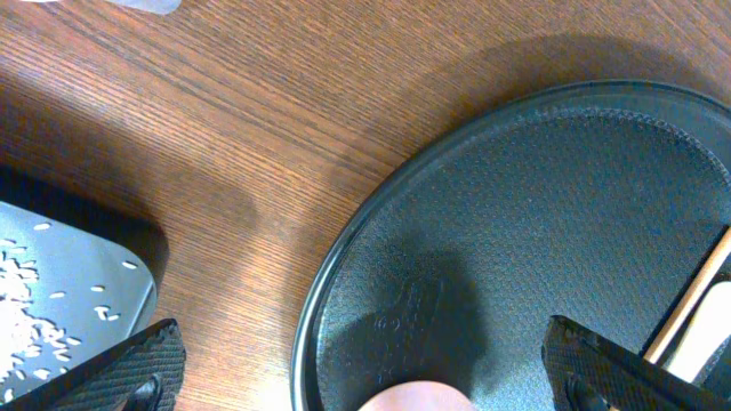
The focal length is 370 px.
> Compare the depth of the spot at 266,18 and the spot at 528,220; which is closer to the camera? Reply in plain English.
The spot at 266,18, it seems.
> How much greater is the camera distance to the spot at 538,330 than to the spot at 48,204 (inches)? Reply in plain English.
Looks like 3.5 inches.
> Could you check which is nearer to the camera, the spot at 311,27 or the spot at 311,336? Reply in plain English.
The spot at 311,27 is closer.
